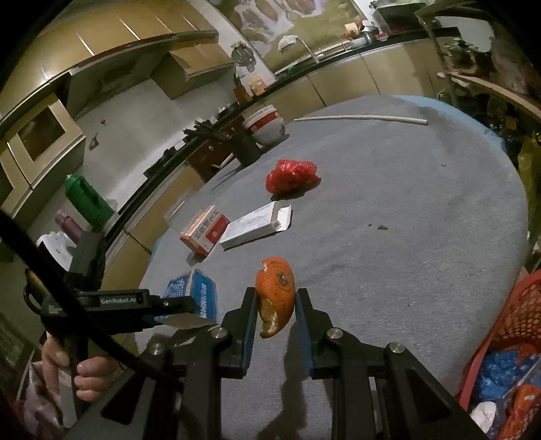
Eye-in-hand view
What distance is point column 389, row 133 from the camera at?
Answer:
26.6 centimetres.
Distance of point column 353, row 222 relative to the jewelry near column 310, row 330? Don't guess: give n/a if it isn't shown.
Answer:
n/a
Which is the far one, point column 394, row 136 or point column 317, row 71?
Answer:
Point column 317, row 71.
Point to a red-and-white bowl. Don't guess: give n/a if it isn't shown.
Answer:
column 265, row 124
